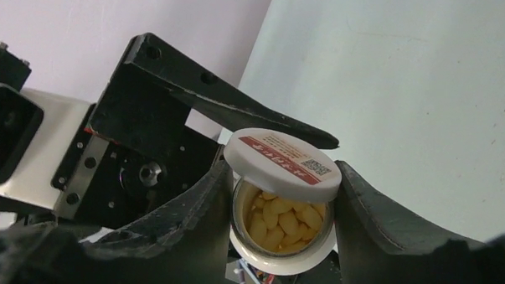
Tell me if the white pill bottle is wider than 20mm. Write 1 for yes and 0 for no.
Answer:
1
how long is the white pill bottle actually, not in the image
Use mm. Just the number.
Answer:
51
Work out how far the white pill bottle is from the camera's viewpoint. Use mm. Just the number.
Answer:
113
